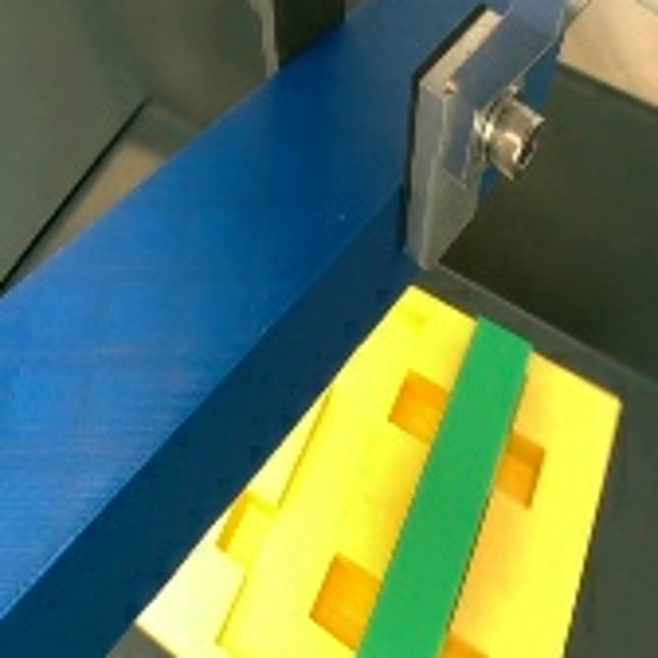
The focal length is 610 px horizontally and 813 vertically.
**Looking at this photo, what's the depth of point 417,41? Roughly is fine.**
approximately 6 inches

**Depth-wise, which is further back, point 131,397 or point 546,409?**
point 546,409

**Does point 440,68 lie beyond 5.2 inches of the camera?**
no

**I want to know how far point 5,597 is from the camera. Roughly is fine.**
approximately 3 inches

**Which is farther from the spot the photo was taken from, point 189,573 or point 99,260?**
point 189,573

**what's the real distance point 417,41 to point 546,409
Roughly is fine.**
approximately 12 inches

